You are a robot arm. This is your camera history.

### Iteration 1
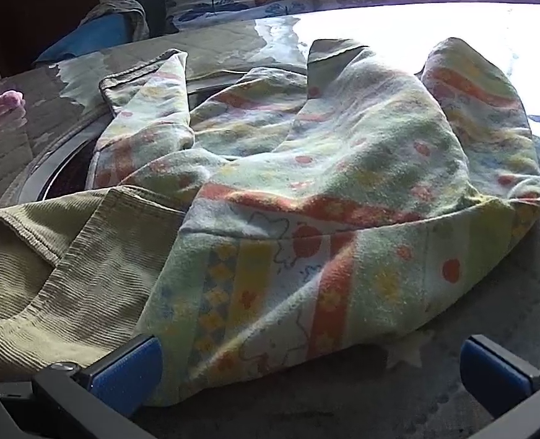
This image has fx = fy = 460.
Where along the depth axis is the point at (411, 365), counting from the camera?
160 millimeters
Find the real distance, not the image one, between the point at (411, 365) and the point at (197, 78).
364 millimeters
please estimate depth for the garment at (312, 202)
191 millimeters
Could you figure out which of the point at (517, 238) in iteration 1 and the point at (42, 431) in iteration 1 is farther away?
the point at (517, 238) in iteration 1
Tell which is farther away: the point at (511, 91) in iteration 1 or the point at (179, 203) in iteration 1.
the point at (511, 91) in iteration 1

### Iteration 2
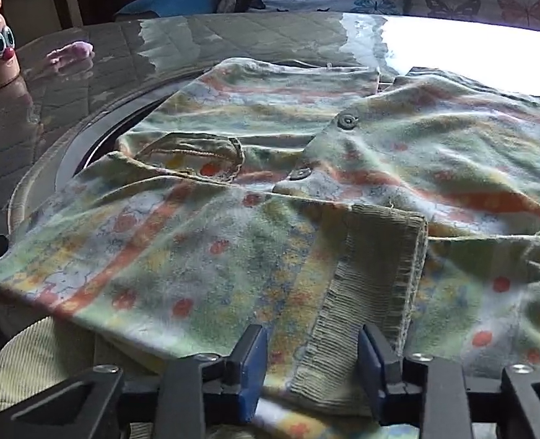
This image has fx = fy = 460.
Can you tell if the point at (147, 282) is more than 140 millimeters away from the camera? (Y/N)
Y
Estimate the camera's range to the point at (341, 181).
263 millimeters
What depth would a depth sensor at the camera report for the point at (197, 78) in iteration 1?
441 millimeters

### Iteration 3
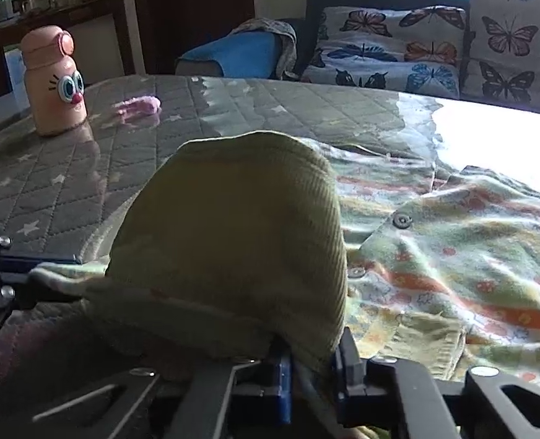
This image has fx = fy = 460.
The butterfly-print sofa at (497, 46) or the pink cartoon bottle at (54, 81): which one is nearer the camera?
the pink cartoon bottle

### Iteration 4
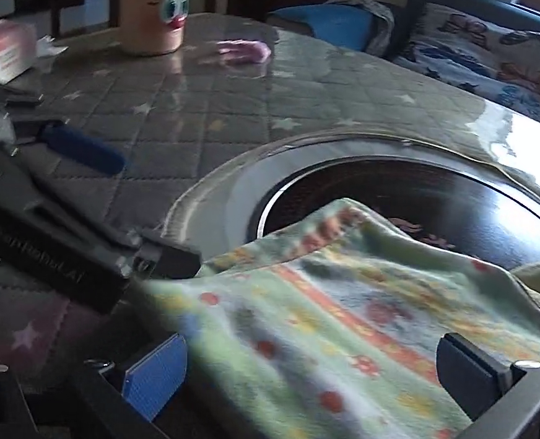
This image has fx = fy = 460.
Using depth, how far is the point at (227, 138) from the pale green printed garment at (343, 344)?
223 millimeters
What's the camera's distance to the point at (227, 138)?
364 millimeters
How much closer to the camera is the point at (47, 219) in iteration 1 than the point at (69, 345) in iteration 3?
41 millimeters
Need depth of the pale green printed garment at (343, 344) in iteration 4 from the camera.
184 millimeters

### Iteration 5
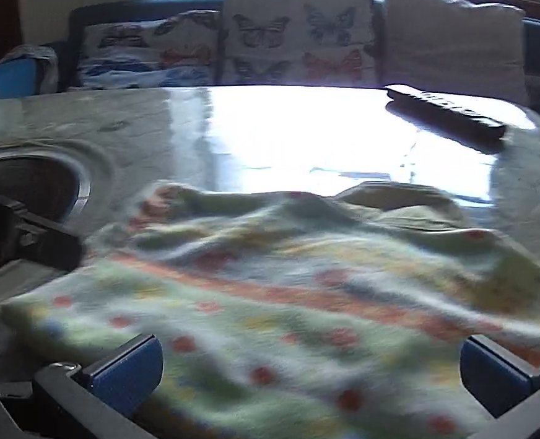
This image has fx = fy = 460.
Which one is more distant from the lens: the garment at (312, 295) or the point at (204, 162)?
the point at (204, 162)
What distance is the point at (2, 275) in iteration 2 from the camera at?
214 millimeters
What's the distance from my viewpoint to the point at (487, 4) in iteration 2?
1379 millimeters
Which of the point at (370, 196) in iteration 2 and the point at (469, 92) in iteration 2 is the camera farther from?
the point at (469, 92) in iteration 2
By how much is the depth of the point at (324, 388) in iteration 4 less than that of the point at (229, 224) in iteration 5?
109 millimeters
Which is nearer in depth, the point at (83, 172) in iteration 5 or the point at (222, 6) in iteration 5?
the point at (83, 172) in iteration 5
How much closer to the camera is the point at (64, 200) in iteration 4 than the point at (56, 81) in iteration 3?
414 millimeters
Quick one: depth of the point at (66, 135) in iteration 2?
373 millimeters
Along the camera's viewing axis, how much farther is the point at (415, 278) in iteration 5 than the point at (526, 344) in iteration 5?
35 millimeters
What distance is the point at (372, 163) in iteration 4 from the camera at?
356 millimeters
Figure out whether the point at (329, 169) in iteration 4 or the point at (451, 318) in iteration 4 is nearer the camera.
the point at (451, 318) in iteration 4
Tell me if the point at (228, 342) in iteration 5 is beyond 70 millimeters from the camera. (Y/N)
Y
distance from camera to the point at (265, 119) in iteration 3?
548 millimeters
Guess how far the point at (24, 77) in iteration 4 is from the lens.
464 millimeters
